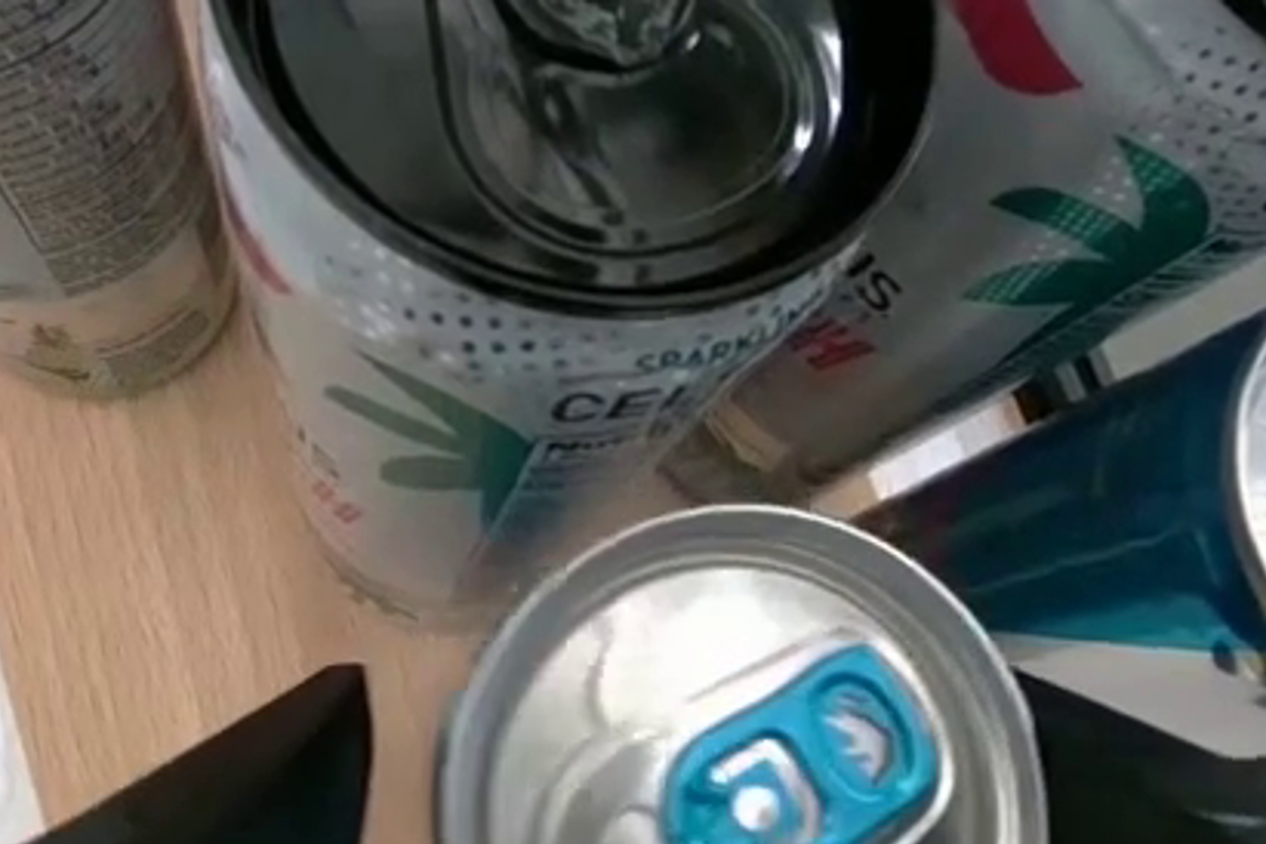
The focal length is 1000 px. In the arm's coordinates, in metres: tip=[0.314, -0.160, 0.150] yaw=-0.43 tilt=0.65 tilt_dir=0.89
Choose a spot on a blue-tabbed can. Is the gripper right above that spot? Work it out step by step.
Blue-tabbed can: at (737, 808)
Going straight down, the gripper lands at: (653, 722)
Error right in the image ≈ -0.002 m
Error up in the image ≈ -0.010 m
Image right, in the arm's axes = (cos(yaw), sin(yaw)) = (cos(-0.43), sin(-0.43)) = (0.909, -0.417)
Image up, in the arm's axes = (-sin(yaw), cos(yaw)) = (0.417, 0.909)
Move = error right × image right + error up × image up = -0.002 × (0.909, -0.417) + (-0.010) × (0.417, 0.909) = (-0.006, -0.008) m
Target = tip + move = (0.314, -0.160) + (-0.006, -0.008) = (0.308, -0.168) m
Length of the move = √((-0.006)² + (-0.008)²) = 0.010 m
Lined up (within 0.02 m)? 0.010 < 0.02, so yes
